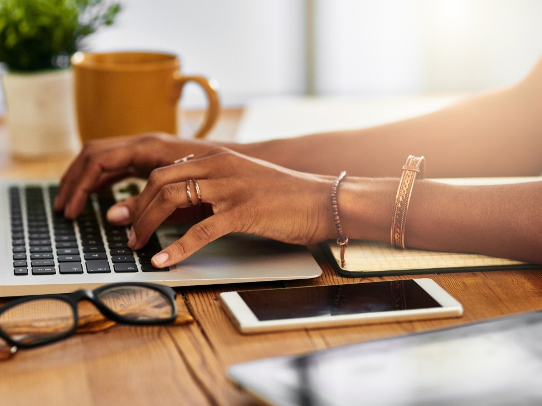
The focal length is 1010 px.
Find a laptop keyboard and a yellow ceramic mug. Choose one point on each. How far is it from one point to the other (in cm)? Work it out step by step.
Laptop keyboard: at (71, 237), depth: about 70.2 cm
Yellow ceramic mug: at (133, 93), depth: about 89.6 cm
Offset in the image plane: about 12.7 cm
Depth offset = 89.6 - 70.2 = 19.4 cm
Total distance = sqrt(offset in the image plane^2 + depth offset^2) = sqrt(12.7^2 + 19.4^2) = 23.2 cm
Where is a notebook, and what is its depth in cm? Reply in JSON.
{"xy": [420, 258], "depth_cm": 66.2}
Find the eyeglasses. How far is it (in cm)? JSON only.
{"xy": [68, 319], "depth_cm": 56.5}
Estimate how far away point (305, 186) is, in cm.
67.5
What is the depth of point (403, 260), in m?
0.660
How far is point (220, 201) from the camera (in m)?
0.668
